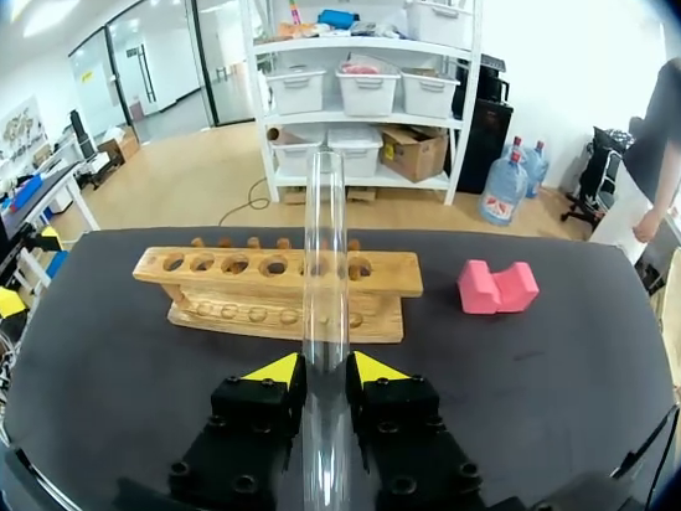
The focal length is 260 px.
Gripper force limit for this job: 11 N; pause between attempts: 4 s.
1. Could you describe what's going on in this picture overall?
A black gripper with yellow parts is holding a clear glass or plastic tube over a dark tabletop, where a wooden rack with holes and a pink notched block are sitting. Behind the table is a bright room with white shelves of storage bins, large water bottles and a person standing at the right.
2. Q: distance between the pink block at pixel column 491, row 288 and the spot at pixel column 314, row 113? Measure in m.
1.273 m
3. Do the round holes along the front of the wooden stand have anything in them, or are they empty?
They look empty
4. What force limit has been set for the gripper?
11 N
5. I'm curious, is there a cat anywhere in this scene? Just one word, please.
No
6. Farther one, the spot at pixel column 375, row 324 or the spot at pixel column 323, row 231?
the spot at pixel column 375, row 324
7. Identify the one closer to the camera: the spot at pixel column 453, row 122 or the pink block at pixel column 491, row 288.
the pink block at pixel column 491, row 288
